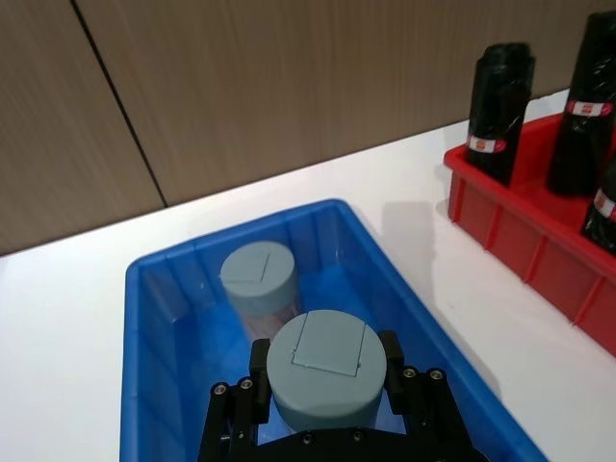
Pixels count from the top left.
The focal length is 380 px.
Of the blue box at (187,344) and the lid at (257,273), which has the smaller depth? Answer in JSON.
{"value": "lid"}
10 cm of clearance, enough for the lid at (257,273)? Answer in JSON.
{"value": true}
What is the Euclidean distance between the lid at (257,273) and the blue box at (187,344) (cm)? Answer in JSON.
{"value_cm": 11.2}
